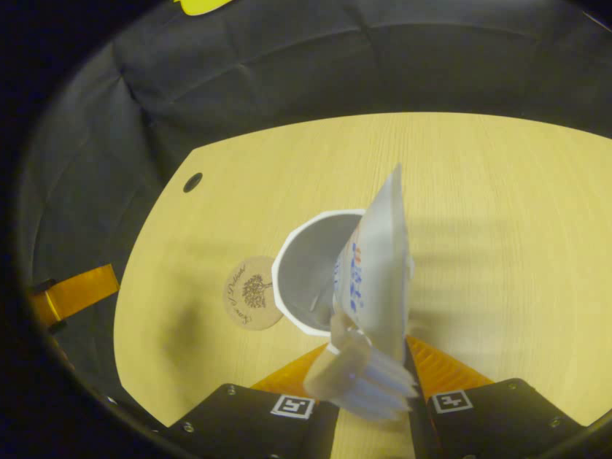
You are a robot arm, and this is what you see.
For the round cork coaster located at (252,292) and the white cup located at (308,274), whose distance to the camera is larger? I think the round cork coaster.
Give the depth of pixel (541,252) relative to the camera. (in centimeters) Pixel (541,252) sits about 15.6 centimeters away.
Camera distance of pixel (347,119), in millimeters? The depth is 439 millimeters.
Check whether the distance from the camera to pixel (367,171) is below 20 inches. yes
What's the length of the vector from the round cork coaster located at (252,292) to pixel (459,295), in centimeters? approx 25.1 centimeters
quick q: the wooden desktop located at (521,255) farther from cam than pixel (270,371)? no
